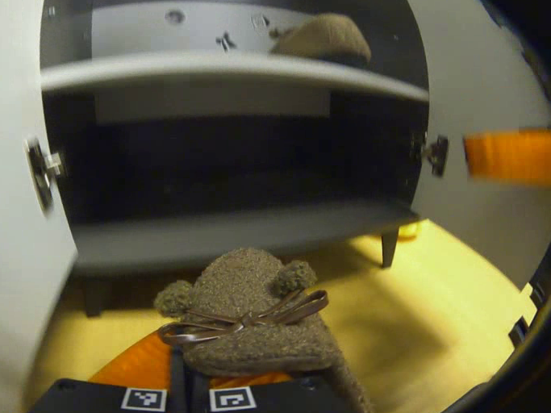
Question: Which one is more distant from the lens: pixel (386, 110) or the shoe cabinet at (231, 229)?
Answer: pixel (386, 110)

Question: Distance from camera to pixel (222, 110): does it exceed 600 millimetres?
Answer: no

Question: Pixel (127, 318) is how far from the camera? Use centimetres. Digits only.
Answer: 26.9

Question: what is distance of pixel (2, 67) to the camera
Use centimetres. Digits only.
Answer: 6.6

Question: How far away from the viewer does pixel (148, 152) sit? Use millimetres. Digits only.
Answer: 441

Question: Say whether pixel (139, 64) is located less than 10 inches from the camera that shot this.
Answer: yes

